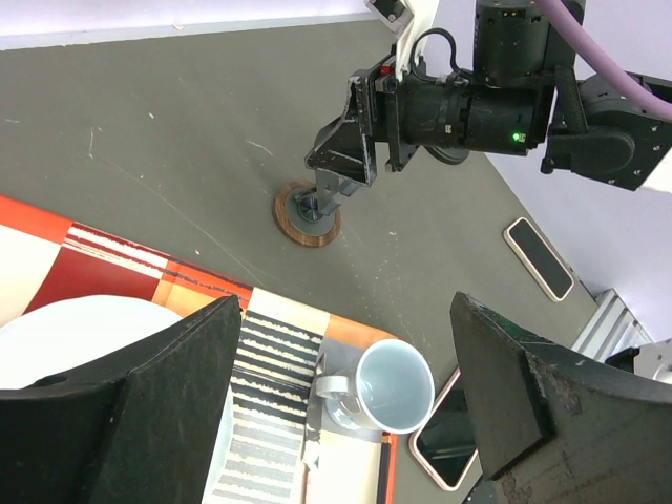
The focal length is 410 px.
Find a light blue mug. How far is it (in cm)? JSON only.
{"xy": [383, 393], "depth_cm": 43.3}
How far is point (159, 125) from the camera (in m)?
0.493
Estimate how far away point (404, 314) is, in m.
0.543
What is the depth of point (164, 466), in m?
0.088
